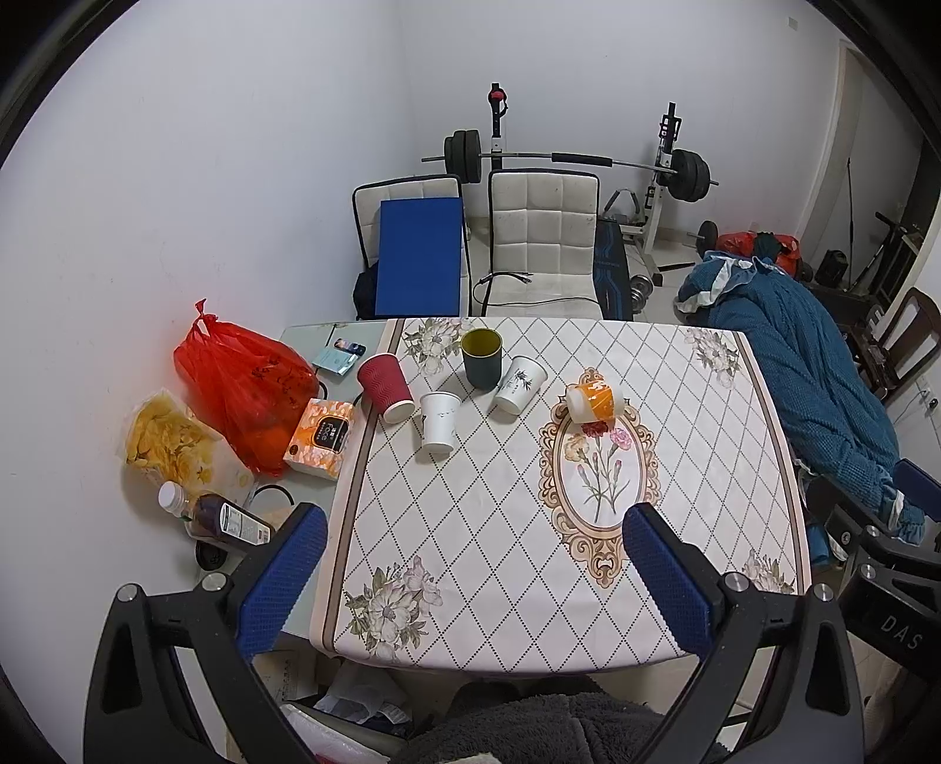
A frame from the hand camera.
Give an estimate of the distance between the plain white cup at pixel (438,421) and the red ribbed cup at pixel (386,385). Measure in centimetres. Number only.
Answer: 11.7
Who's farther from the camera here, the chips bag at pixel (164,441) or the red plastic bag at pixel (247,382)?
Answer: red plastic bag
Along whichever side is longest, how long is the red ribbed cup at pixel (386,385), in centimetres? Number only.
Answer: 12.9
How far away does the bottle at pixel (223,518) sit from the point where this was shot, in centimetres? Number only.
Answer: 40.1
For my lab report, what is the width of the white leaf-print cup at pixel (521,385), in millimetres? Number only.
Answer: 62
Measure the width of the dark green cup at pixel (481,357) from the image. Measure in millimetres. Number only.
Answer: 65
